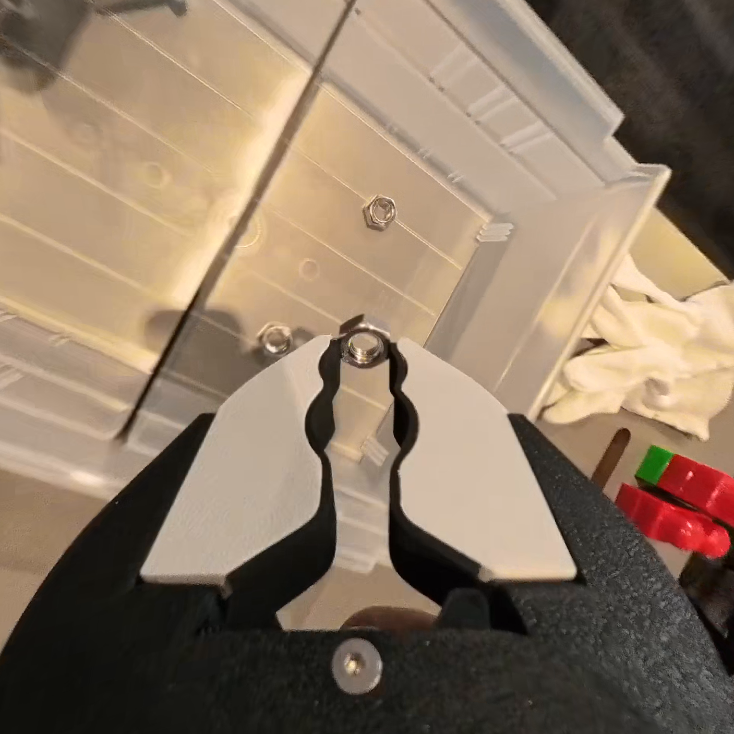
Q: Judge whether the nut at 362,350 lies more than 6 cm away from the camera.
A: yes
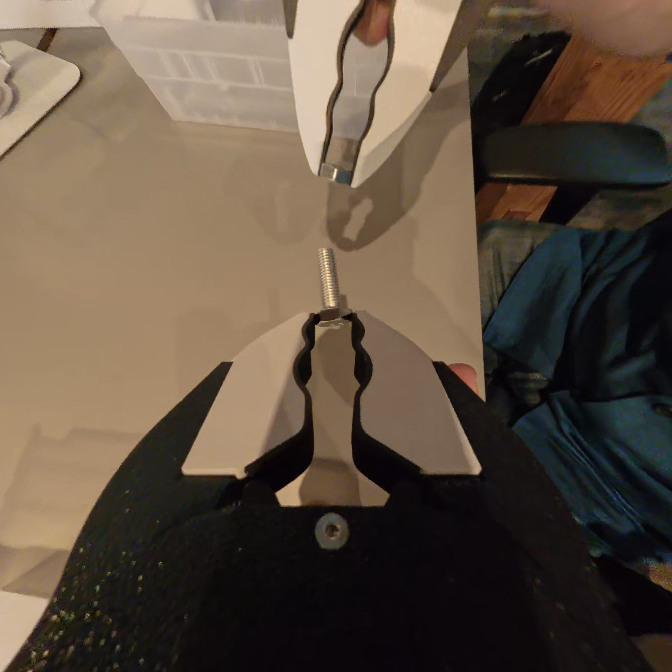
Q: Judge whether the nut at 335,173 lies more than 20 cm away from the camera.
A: no
